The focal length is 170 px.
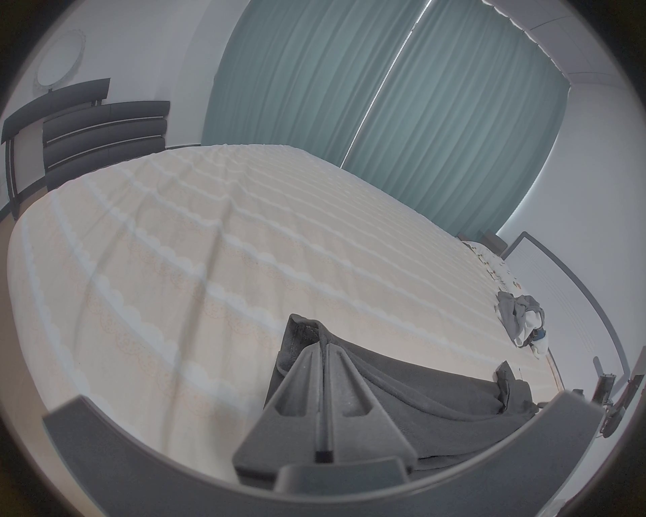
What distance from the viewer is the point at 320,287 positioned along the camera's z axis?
0.226m

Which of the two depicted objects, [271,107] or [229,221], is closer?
[229,221]

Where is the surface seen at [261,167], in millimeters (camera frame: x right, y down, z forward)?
(-182, -277, 479)

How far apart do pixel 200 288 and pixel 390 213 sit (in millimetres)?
698

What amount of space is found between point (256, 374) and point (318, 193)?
18.48 inches

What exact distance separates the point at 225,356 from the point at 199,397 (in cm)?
3.9

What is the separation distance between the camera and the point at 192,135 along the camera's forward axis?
142.5cm

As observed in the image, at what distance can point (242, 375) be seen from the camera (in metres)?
0.118

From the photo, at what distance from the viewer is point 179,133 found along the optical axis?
4.152 ft

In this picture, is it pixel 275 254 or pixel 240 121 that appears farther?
pixel 240 121

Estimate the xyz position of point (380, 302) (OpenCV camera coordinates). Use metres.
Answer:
(0.089, 0.066, 0.252)

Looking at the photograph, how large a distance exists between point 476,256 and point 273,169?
1410mm

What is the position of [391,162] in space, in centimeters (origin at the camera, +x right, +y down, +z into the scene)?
(60.7, -83.6, 134.1)

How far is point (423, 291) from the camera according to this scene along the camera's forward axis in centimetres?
32.8

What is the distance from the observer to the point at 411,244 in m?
0.508

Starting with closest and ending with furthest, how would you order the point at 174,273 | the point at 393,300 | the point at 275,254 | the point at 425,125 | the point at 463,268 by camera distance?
1. the point at 174,273
2. the point at 275,254
3. the point at 393,300
4. the point at 463,268
5. the point at 425,125

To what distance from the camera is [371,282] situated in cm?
27.8

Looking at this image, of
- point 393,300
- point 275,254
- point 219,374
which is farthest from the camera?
point 393,300

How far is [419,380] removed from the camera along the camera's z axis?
16.3 centimetres

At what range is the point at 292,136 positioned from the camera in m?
1.418

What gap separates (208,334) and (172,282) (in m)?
0.065

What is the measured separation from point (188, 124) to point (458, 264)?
2561 millimetres

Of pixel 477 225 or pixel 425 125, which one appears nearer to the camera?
pixel 425 125
